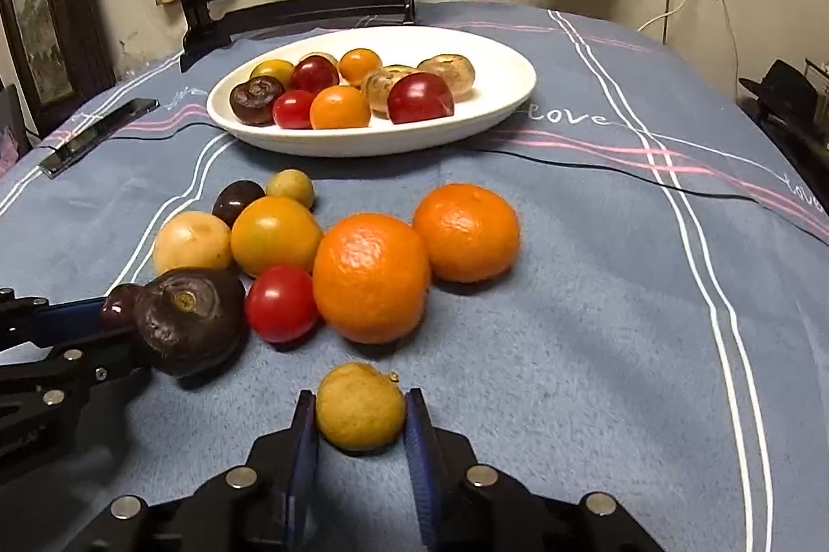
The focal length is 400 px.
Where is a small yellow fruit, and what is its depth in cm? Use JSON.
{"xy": [359, 409], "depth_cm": 10.7}
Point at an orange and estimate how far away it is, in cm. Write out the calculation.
Pixel: (369, 275)
Opposite edges: (359, 342), (382, 215)
Size in pixels = √((382 - 359)² + (342 - 215)²) = 129 px
Real size ≈ 4.4 cm
Depth = focal length · real size / size in pixels = 400 · 4.4 / 129 = 13.6 cm
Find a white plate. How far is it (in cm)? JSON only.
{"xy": [506, 77], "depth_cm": 26.1}
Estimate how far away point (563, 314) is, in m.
0.14
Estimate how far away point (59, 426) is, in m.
0.08
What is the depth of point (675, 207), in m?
0.17
